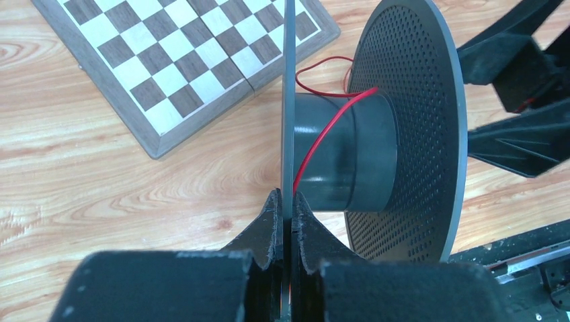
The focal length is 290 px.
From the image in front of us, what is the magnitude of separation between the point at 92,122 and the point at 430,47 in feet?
1.208

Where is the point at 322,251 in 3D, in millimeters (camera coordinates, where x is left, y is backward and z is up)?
(-9, -78, -24)

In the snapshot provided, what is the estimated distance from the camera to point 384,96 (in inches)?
6.66

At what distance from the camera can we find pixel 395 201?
0.152 meters

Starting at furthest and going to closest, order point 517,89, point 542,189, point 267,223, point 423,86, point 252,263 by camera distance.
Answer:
1. point 542,189
2. point 517,89
3. point 423,86
4. point 267,223
5. point 252,263

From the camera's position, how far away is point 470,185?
421 millimetres

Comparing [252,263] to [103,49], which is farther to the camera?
[103,49]

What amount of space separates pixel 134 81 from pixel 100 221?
168mm

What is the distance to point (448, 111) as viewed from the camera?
11.1cm

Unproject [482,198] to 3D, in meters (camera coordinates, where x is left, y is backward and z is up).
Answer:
(-0.281, -0.422, -0.051)

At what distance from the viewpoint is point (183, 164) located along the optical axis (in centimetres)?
35.6

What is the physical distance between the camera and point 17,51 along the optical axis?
33.7 centimetres

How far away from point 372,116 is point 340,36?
0.958 feet

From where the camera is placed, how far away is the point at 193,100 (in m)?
0.341

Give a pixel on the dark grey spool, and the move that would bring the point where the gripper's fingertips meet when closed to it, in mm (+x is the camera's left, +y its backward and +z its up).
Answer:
(410, 134), offset (-60, 9, 32)

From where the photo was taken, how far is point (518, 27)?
22.9 centimetres

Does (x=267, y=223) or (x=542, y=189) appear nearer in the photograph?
(x=267, y=223)

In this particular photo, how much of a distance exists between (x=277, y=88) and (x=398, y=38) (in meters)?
0.244
